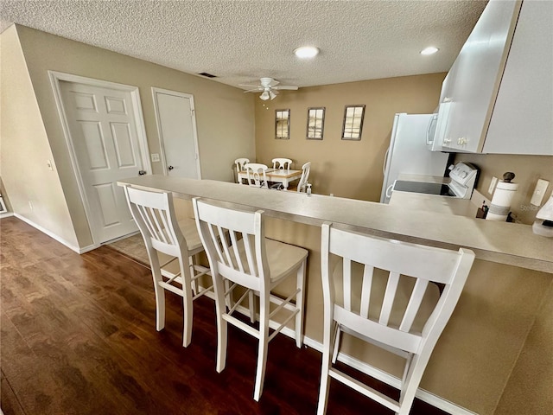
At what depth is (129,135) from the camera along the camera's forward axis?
9.91 ft

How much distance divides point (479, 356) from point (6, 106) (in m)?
4.99

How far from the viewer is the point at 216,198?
1294 millimetres

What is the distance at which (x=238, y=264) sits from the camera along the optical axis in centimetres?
108

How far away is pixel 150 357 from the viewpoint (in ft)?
4.78

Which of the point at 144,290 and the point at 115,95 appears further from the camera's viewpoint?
the point at 115,95

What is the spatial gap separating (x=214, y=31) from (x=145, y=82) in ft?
4.99

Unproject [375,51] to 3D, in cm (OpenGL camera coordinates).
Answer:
(115, 182, -255)

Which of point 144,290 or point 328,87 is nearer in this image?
point 144,290

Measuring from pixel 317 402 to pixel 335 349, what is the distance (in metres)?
0.32

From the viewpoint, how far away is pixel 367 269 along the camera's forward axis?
725mm

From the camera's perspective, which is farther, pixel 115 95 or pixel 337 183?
pixel 337 183

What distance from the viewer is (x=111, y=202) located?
9.78 feet

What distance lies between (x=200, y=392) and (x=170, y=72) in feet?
12.8

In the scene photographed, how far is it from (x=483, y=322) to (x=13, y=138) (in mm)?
5033

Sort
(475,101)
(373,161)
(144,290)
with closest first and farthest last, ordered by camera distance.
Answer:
(475,101)
(144,290)
(373,161)

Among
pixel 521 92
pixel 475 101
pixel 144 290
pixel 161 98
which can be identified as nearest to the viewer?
pixel 521 92

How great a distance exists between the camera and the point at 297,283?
1390 mm

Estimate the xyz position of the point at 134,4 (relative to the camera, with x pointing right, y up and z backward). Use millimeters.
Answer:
(-1120, 1596, -1723)

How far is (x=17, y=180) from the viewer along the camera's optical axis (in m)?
3.36

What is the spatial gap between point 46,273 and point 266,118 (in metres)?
4.41

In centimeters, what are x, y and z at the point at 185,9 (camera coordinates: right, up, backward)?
(-74, 160, -177)

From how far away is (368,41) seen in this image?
2297 millimetres
